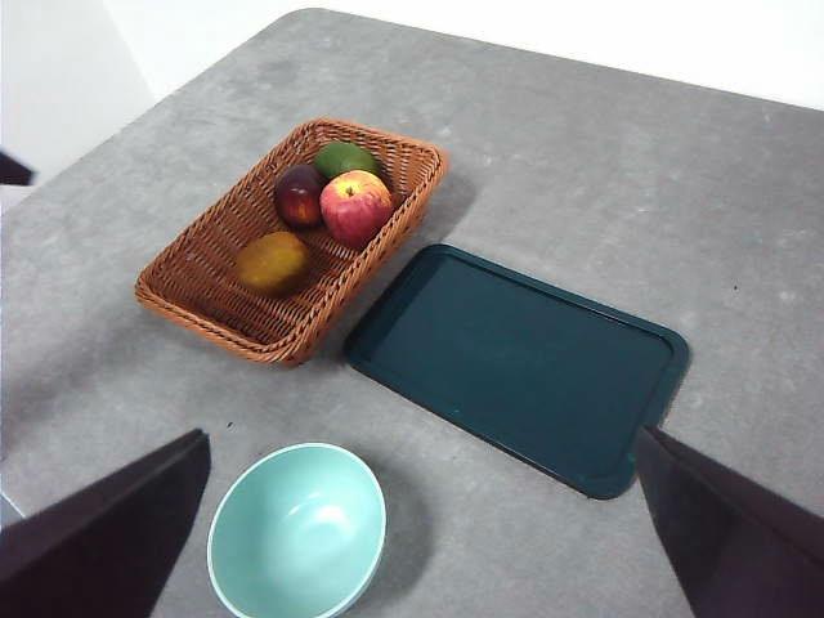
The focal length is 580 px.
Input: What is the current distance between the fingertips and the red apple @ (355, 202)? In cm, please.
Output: 44.8 cm
